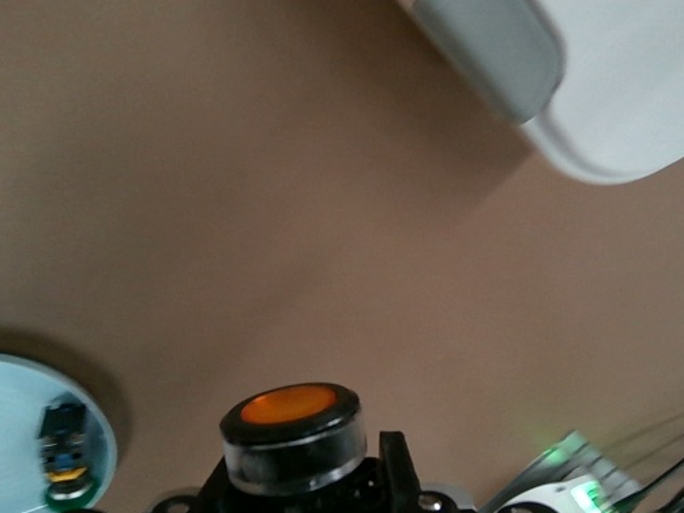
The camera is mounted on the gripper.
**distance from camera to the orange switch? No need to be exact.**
about 0.12 metres

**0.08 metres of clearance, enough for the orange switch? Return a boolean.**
true

